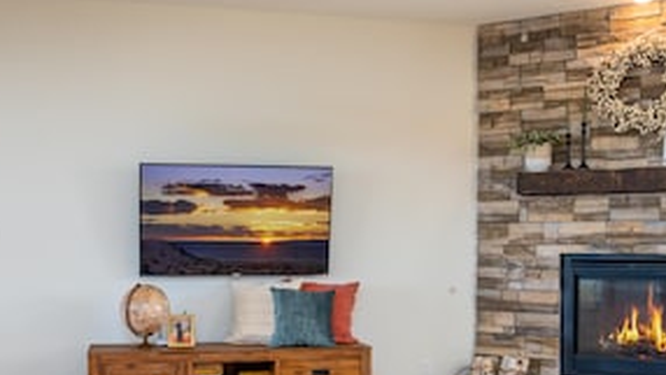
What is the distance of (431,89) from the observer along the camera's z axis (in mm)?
5614

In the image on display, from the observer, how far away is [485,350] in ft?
18.0

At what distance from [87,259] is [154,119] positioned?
983 mm

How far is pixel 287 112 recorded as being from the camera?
536 centimetres

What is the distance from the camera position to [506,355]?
541 centimetres

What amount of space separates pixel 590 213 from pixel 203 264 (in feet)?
8.27

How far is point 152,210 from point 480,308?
2340mm

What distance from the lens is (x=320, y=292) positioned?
16.4 feet

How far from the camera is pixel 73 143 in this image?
16.3ft

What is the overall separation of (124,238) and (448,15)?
101 inches

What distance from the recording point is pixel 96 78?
16.5ft

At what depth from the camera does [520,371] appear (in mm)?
5264

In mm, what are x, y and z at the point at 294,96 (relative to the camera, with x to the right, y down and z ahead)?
(-259, -590, 5374)

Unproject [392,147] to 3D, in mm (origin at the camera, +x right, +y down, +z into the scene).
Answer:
(399, -260, 5527)

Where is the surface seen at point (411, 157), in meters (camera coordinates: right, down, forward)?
(0.53, -0.20, 5.55)

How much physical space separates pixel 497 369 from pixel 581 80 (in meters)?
1.97

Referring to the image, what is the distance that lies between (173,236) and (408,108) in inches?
72.0

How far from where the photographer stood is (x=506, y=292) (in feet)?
18.0
